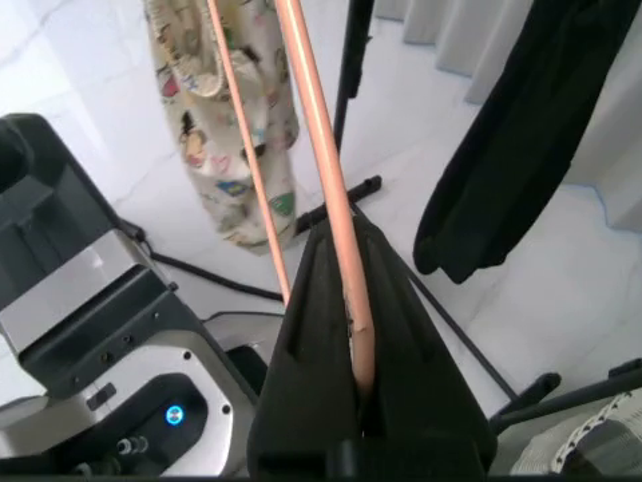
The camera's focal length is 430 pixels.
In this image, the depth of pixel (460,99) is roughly 155.9 centimetres.
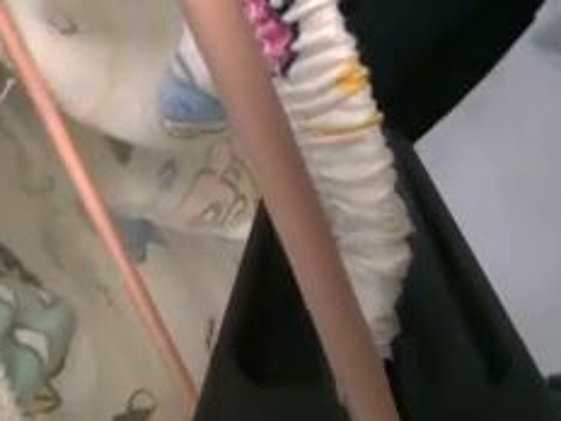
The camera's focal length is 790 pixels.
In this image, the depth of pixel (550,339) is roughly 132.0 centimetres.
